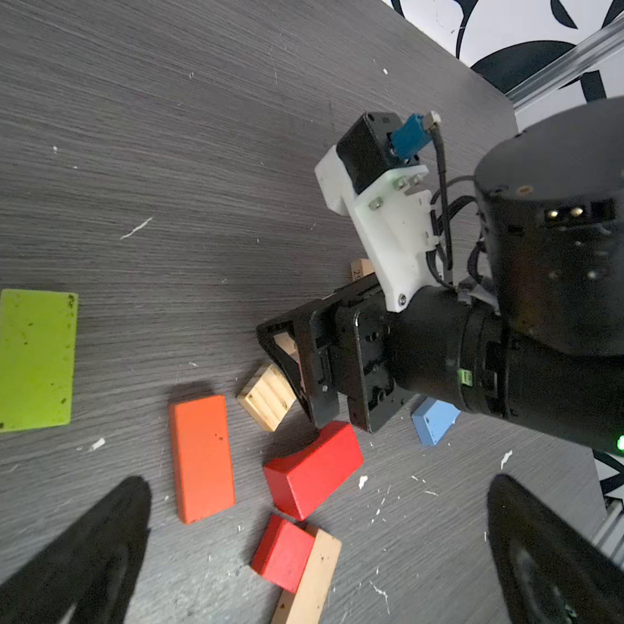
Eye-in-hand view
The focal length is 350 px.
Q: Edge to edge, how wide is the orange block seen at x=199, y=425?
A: about 0.031 m
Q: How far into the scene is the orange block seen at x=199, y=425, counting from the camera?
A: about 0.199 m
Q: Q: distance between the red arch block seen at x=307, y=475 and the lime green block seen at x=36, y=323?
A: about 0.167 m
